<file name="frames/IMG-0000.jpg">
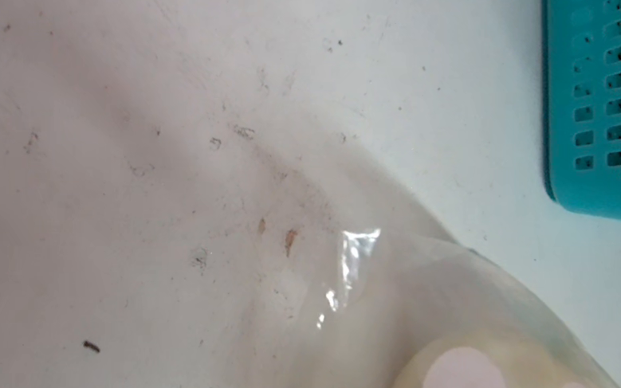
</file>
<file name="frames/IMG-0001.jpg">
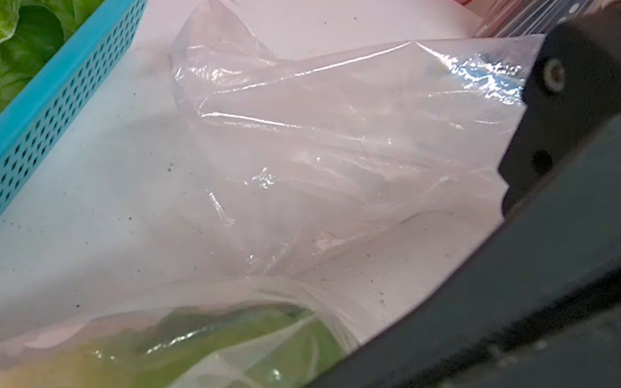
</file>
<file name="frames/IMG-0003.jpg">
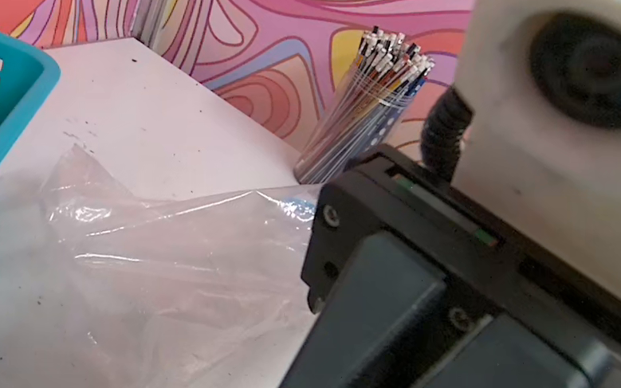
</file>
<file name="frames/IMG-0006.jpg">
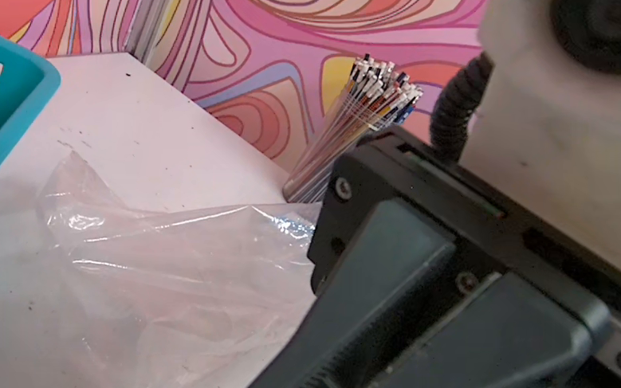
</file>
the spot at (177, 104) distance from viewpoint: 30 inches
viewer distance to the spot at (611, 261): 6 inches
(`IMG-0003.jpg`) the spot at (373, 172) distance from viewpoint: 6 inches
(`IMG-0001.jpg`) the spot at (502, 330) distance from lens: 4 inches
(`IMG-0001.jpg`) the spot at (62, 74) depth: 10 inches
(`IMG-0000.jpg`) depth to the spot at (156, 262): 5 inches
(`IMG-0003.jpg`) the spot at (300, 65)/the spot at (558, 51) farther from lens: the spot at (300, 65)
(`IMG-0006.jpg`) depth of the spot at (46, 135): 21 inches
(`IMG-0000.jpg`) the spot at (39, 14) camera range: 5 inches
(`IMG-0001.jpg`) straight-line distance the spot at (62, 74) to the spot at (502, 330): 9 inches
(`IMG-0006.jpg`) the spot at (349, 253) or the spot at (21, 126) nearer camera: the spot at (349, 253)
